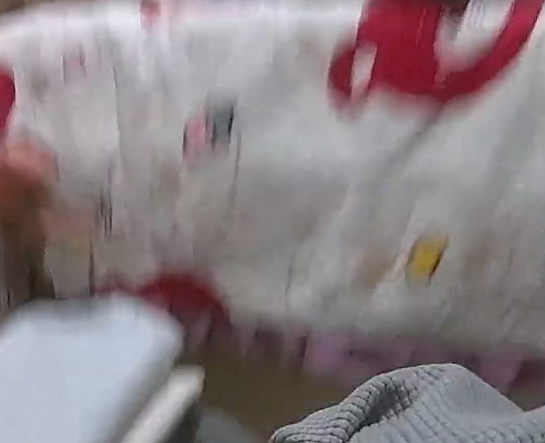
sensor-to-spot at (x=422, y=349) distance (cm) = 57.4
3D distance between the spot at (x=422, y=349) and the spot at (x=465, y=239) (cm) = 11.6
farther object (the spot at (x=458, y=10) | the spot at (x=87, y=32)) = spot at (x=87, y=32)
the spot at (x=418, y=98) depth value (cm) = 60.3
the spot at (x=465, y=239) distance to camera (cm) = 56.2
